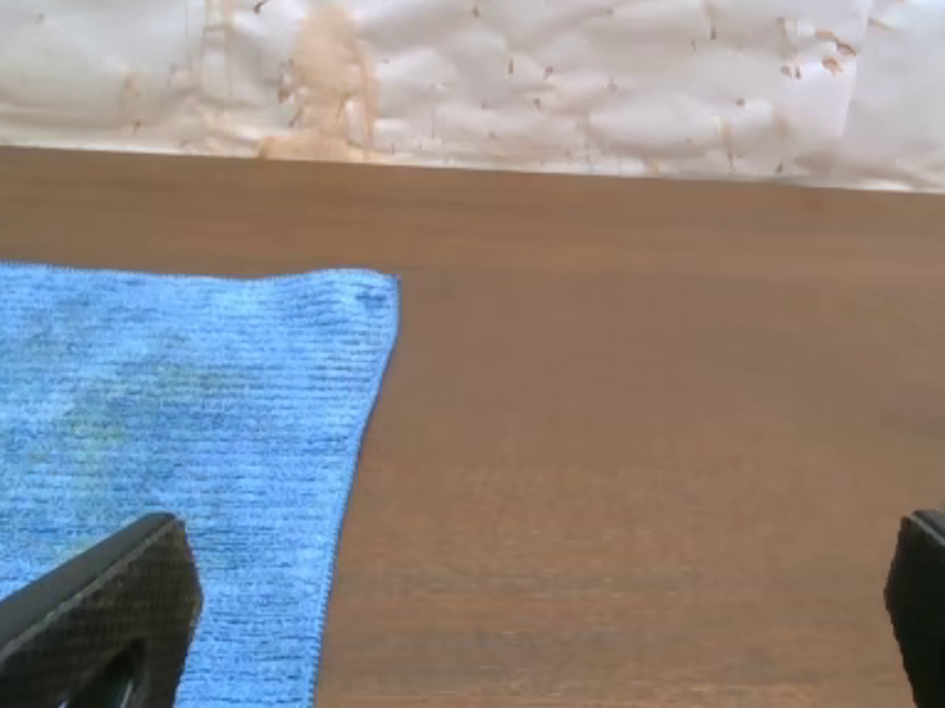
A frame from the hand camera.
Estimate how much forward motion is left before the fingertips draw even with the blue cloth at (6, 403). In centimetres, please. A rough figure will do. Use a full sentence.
The remaining forward travel before the fingers are even with the blue cloth is 20 centimeters.
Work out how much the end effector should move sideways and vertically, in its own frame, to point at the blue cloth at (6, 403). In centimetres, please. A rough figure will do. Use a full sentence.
The in-plane displacement from the gripper axis to the blue cloth at (6, 403) amounts to 25 centimeters left and 14 centimeters down.
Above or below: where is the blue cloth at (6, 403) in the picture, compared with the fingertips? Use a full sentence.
The blue cloth at (6, 403) appears above the fingertips in the picture.
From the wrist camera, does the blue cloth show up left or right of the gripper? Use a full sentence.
To reach the blue cloth, the hand has to go left.
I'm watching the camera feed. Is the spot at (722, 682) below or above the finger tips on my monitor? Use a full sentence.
In the 2D image, the spot at (722, 682) is below the finger tips.
